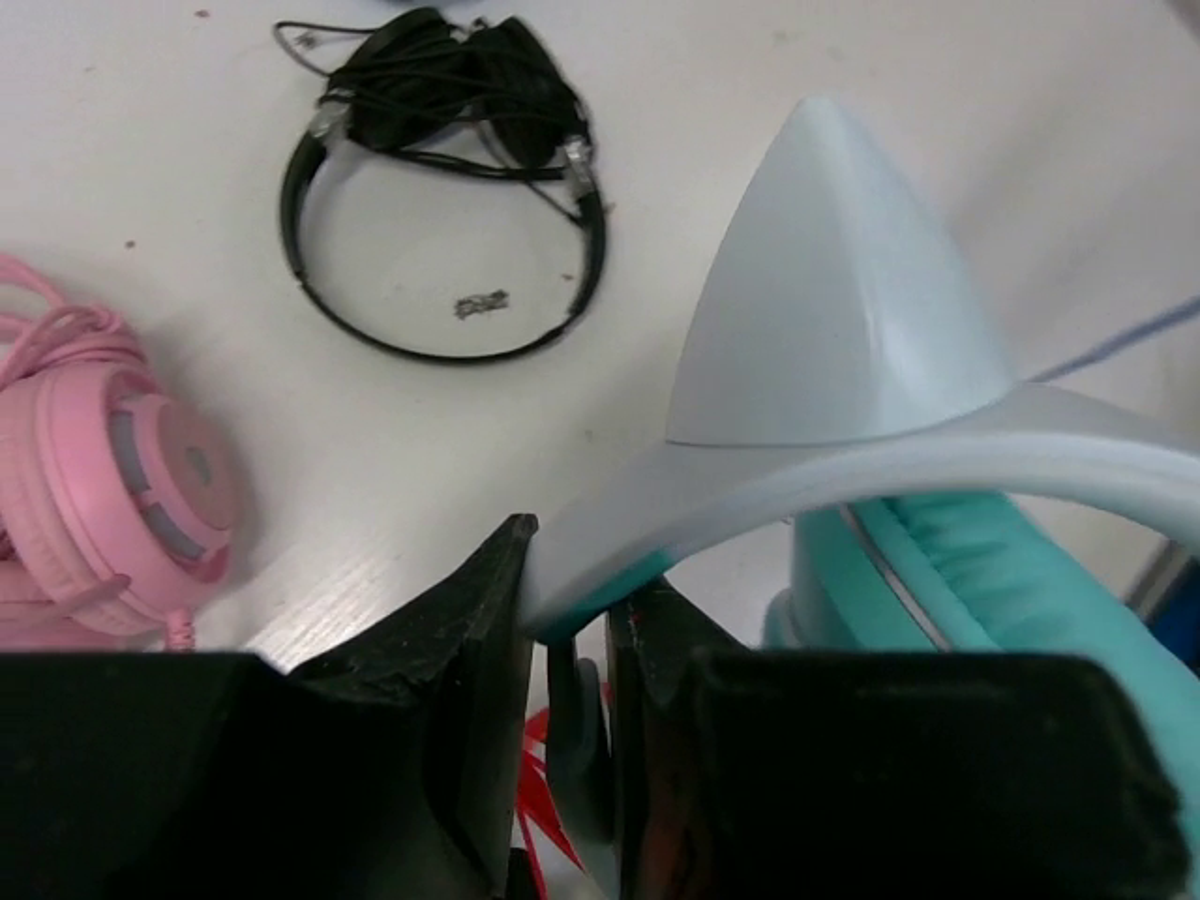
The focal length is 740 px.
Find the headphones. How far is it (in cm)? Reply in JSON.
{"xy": [422, 75], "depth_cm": 32.4}
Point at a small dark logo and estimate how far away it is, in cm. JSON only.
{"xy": [494, 300], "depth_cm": 38.5}
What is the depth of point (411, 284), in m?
0.375
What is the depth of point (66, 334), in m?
0.267
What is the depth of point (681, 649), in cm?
8.4
